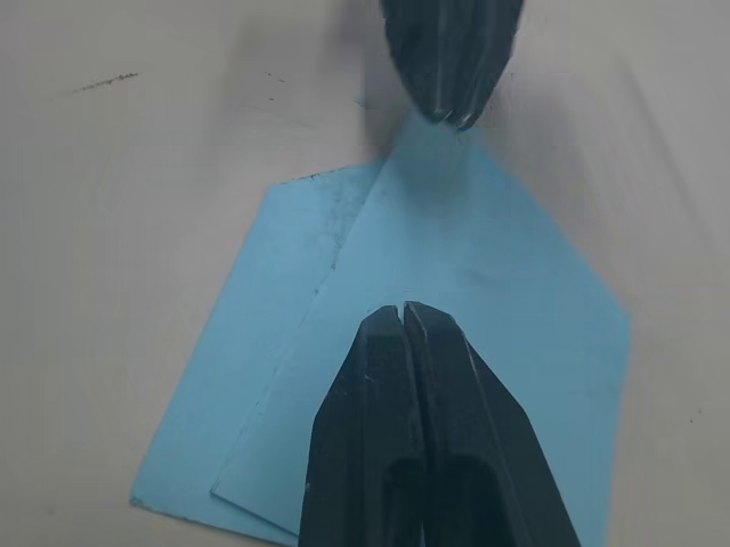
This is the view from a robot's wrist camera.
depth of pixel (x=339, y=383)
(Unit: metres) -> approx. 0.071 metres
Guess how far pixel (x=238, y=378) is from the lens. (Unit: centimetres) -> approx. 9.5 centimetres
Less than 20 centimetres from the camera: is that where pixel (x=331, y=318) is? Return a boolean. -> true
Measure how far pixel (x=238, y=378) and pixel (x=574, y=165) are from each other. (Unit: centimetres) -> approx. 12.6 centimetres
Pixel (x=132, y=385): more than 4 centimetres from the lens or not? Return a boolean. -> true
